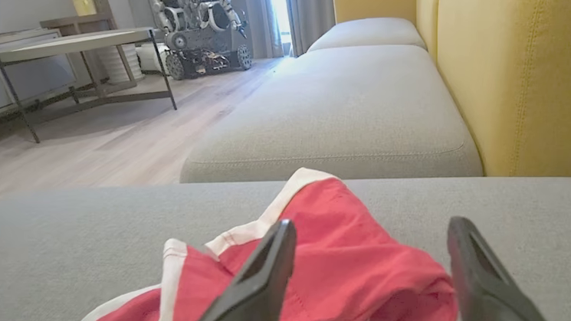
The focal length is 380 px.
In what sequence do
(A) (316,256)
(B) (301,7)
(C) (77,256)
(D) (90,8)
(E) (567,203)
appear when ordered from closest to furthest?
(A) (316,256)
(E) (567,203)
(C) (77,256)
(D) (90,8)
(B) (301,7)

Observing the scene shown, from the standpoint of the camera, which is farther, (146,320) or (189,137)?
(189,137)

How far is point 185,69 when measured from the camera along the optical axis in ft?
11.457

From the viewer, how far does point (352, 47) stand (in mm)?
1687

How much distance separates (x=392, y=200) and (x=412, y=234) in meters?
0.076

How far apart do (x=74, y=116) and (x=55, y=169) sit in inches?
38.97

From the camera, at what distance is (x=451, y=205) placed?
36.8 centimetres

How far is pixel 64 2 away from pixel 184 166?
329.1 centimetres

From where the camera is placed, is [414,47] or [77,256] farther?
[414,47]

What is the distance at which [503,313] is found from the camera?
65 millimetres

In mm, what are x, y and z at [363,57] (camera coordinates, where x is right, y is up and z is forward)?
(268, 352, 1306)

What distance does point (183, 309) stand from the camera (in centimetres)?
21.8

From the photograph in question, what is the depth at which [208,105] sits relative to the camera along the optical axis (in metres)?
2.552

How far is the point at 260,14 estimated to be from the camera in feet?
12.767

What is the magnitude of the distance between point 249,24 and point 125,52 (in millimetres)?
1126

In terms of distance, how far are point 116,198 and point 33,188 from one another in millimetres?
1399

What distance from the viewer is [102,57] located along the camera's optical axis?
11.043 feet

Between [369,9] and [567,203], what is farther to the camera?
[369,9]

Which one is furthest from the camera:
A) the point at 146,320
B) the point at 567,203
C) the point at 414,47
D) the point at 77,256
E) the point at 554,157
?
the point at 414,47

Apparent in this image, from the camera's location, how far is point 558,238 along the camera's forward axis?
28.9 centimetres

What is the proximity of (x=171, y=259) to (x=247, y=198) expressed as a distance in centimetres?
21.6

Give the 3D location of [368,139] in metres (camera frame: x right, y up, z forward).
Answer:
(0.147, 0.038, 0.667)

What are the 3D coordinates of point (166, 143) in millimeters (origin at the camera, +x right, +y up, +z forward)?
(-550, 73, 1964)
